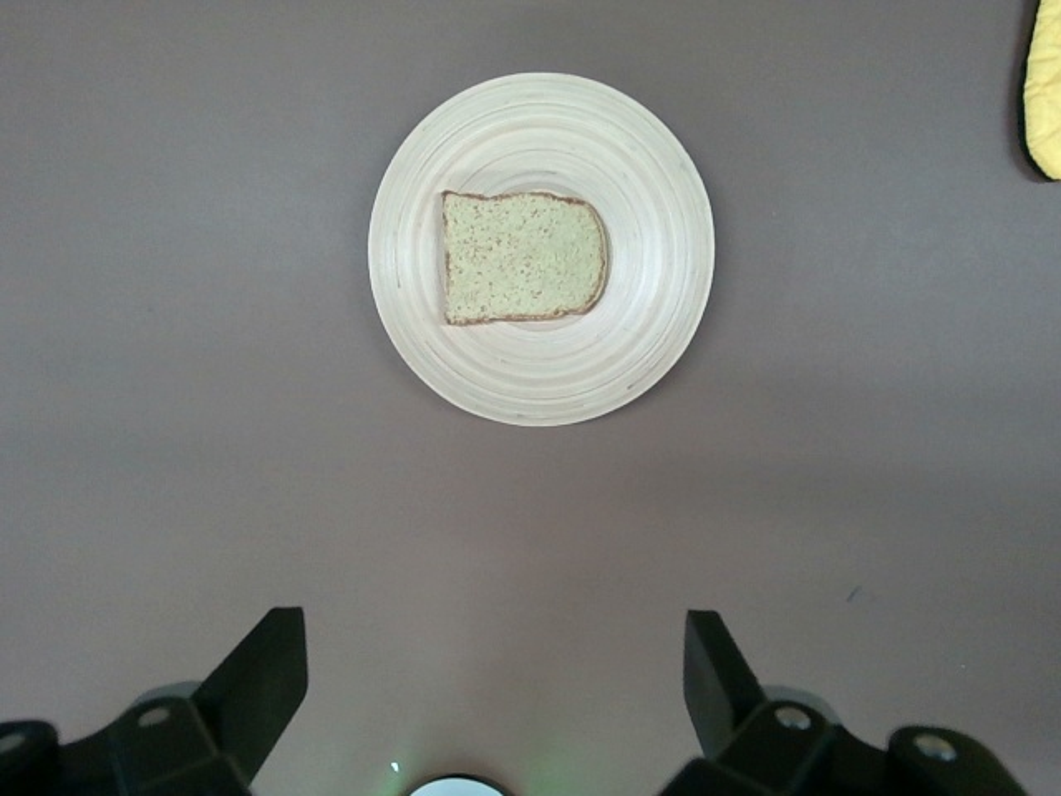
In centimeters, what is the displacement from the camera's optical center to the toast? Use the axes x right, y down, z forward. [-1.1, -13.0, 57.0]
